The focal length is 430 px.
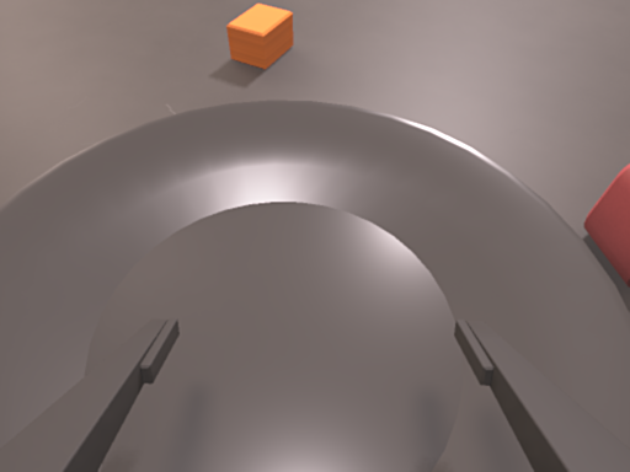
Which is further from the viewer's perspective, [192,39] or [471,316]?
[192,39]

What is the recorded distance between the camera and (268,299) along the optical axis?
0.460 feet

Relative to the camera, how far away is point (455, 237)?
151 millimetres

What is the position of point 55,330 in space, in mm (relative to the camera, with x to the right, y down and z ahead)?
(-78, 28, 128)

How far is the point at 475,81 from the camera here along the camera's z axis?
0.768 feet

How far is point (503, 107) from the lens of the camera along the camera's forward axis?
21.9cm

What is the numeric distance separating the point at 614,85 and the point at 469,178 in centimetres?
14.5

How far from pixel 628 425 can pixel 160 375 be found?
0.399ft

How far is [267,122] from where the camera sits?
17.8cm

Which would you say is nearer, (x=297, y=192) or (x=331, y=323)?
(x=331, y=323)

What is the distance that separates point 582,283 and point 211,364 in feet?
0.371

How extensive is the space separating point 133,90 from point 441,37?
0.185 meters

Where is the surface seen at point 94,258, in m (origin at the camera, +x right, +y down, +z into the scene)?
(-0.075, 0.008, 0.144)

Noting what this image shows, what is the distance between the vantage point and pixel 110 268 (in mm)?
144

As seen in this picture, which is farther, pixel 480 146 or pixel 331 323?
pixel 480 146

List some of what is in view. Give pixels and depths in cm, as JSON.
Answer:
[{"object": "block", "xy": [260, 36], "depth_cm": 22.4}, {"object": "plate", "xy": [300, 293], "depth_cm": 14.2}]

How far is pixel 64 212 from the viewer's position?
5.79 inches

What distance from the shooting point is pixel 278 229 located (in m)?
0.159
